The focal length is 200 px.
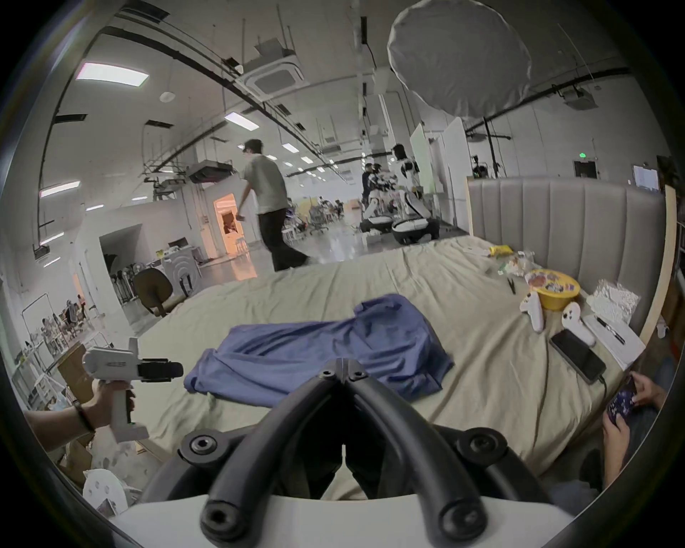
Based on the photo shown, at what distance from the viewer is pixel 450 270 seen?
2.414 feet

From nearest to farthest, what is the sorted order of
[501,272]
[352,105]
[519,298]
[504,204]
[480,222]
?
[519,298]
[501,272]
[504,204]
[480,222]
[352,105]

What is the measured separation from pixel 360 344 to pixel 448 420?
0.271 metres

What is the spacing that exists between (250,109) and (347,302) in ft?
17.804

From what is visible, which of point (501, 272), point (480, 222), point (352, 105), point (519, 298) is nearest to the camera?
point (519, 298)

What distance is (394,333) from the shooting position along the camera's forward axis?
1.579 ft

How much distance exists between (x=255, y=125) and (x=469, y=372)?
594.5 cm

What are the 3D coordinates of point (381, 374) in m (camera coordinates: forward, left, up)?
(0.349, -0.073, -0.190)

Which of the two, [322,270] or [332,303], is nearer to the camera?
[332,303]

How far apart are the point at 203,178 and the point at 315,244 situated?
5.169m

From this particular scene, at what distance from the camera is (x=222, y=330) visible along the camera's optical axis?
26.55 inches

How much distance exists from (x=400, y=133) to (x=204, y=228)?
7.783m

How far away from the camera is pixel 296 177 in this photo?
715.5 centimetres

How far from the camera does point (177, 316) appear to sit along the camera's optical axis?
0.913 metres

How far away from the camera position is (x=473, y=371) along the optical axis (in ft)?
1.020

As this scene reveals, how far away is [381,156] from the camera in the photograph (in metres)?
6.926

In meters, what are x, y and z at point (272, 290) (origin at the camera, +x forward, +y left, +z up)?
(0.976, 0.351, -0.081)

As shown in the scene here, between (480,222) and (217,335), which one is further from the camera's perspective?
(480,222)

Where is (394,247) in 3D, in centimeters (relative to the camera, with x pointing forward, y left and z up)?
(308.7, -80.3, 42.3)

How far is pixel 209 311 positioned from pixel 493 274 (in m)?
1.264

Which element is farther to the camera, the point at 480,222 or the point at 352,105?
the point at 352,105

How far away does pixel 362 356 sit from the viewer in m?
0.410

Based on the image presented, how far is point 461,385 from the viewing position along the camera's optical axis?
29.3 cm
